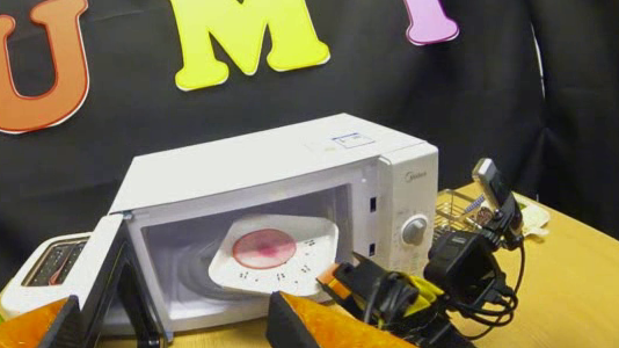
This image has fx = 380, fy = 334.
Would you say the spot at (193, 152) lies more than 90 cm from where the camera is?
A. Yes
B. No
B
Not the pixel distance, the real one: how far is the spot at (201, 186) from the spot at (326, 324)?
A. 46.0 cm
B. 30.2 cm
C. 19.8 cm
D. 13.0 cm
B
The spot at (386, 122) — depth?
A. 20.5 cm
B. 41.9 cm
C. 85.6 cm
C
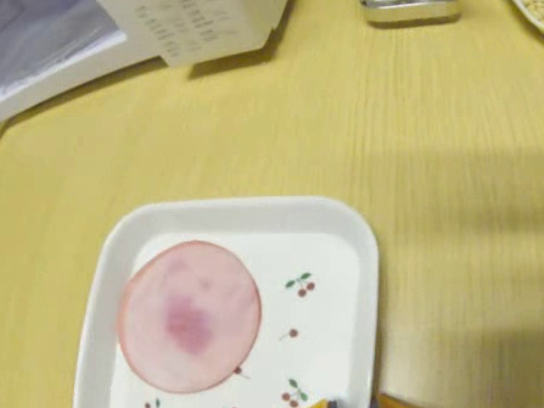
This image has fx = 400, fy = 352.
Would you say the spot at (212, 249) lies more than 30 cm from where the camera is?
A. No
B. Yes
A
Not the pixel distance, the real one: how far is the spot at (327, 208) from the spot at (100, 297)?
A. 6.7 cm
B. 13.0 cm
B
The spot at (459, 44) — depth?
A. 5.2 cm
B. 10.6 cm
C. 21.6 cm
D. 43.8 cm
C
